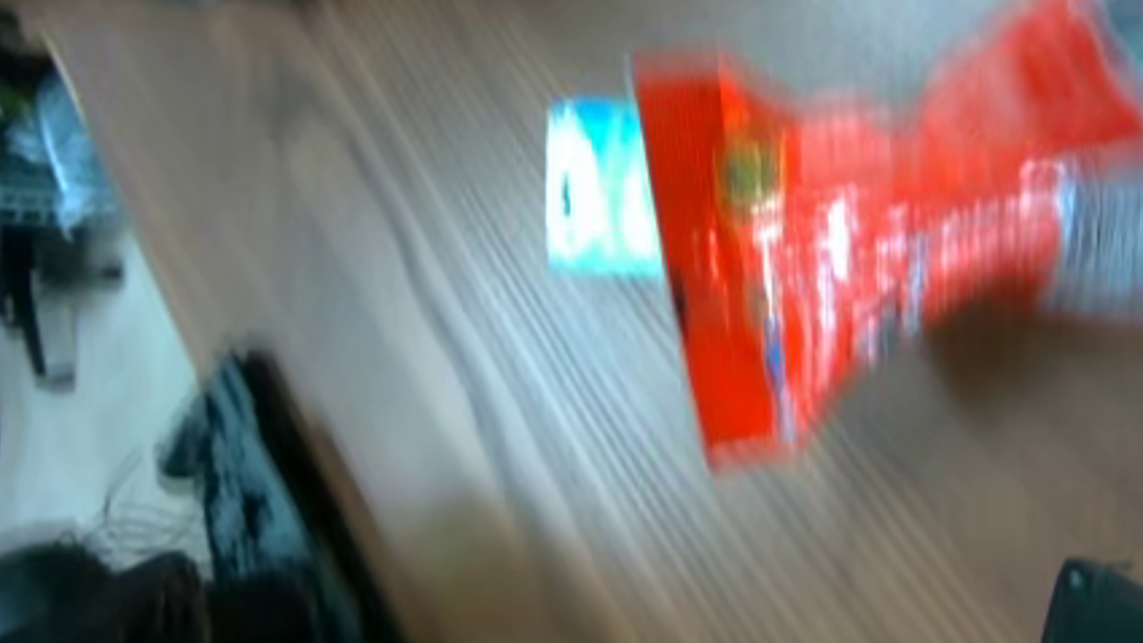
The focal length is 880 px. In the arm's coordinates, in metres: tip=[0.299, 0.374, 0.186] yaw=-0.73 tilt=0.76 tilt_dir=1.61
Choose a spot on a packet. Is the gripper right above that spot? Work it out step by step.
Packet: at (853, 221)
Spot straight below the gripper: (992, 444)
Error right in the image ≈ -0.021 m
Error up in the image ≈ 0.061 m
Image right, in the arm's axes = (cos(yaw), sin(yaw)) = (cos(-0.73), sin(-0.73)) = (0.745, -0.667)
Image up, in the arm's axes = (-sin(yaw), cos(yaw)) = (0.667, 0.745)
Move = error right * image right + error up * image up = -0.021 * (0.745, -0.667) + 0.061 * (0.667, 0.745) = (0.025, 0.059) m
Target = tip + move = (0.299, 0.374) + (0.025, 0.059) = (0.324, 0.433) m
Distance to move = sqrt(0.025^2 + 0.059^2) = 0.064 m
Lined up (within 0.02 m)? 0.064 >= 0.02, so no
